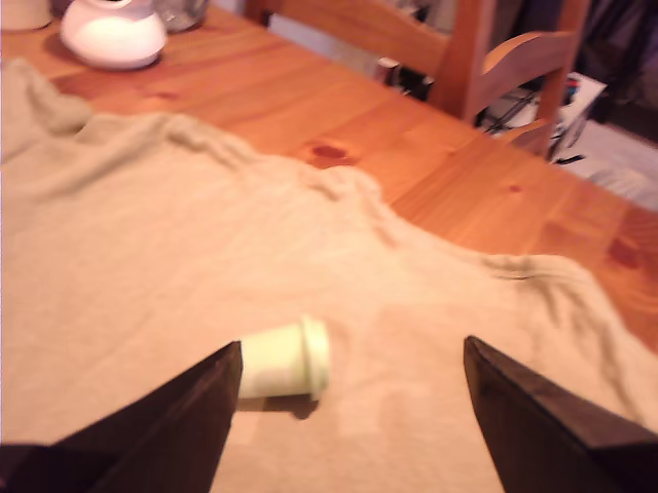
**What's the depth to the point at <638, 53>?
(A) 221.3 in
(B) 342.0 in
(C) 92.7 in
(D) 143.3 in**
(C)

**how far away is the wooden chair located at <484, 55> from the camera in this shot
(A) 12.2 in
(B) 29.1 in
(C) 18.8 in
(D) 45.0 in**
(C)

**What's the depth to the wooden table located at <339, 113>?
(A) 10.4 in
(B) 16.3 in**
(B)

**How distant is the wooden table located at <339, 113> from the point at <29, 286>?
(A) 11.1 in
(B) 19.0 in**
(A)

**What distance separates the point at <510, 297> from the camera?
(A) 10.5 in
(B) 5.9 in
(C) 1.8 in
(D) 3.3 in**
(A)

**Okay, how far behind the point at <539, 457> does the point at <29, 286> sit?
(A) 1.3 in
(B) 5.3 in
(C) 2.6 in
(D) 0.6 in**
(B)

